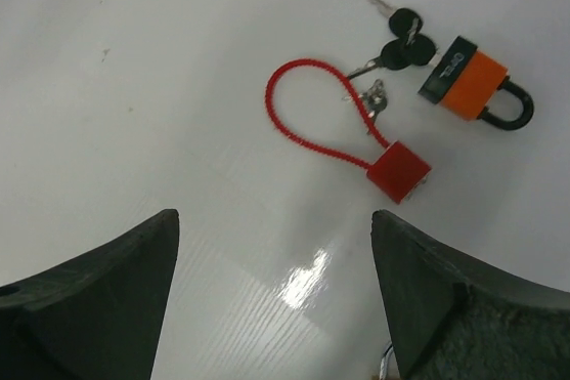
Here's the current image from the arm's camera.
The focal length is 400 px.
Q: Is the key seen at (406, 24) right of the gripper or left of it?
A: My answer: right.
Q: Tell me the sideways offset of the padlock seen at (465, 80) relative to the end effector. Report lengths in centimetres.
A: Roughly 12.7 centimetres right for the padlock seen at (465, 80).
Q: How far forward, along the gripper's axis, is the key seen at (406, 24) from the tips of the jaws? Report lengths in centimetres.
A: It's 19.3 centimetres.
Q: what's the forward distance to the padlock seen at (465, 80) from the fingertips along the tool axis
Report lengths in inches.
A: 5.4 inches along the approach axis.
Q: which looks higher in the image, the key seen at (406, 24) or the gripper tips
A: In the image, the key seen at (406, 24) appears higher than the gripper tips.
